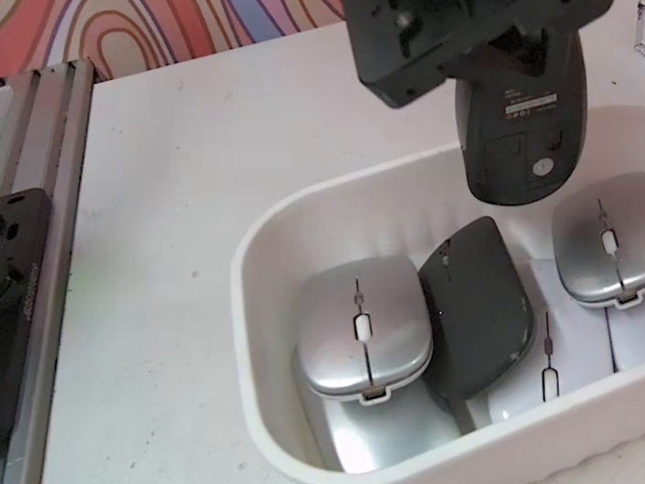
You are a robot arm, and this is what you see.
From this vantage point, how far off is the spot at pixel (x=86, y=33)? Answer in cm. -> Roughly 67.7 cm.
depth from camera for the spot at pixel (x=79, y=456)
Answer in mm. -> Estimated at 332 mm.
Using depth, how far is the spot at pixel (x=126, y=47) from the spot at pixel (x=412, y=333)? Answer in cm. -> About 50.6 cm apart.
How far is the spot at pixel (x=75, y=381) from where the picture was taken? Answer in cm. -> I'd say 36.8 cm.
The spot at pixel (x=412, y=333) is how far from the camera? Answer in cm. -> I'd say 28.9 cm.
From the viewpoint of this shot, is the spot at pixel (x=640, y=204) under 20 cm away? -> No
